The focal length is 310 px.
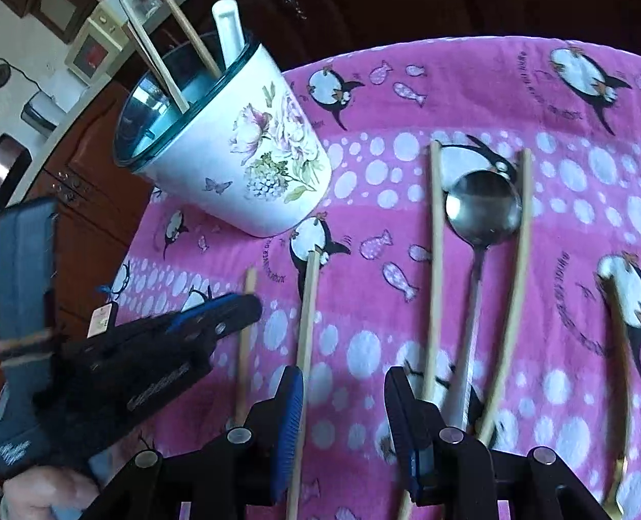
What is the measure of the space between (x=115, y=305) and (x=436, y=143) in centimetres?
36.5

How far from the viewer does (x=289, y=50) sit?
2.151ft

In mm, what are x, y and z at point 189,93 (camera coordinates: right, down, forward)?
(-102, -132, 206)

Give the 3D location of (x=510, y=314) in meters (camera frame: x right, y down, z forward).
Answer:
(0.083, 0.022, 0.118)

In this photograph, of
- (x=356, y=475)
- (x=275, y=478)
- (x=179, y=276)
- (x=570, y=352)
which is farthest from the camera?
(x=179, y=276)

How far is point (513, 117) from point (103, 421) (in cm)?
25.4

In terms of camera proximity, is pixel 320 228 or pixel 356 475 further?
pixel 320 228

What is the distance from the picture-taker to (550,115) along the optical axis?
138mm

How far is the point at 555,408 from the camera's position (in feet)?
0.301

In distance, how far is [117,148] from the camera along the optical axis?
0.175 metres

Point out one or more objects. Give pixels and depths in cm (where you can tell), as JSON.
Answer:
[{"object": "gold-handled utensil", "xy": [623, 394]}, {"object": "floral holder", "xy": [238, 150], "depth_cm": 15.9}]

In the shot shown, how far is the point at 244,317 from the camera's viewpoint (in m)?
0.182

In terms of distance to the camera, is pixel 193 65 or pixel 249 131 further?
pixel 193 65

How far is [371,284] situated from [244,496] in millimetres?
125

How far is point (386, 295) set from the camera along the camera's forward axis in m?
0.159

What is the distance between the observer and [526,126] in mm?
151

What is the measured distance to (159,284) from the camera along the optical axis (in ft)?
0.929
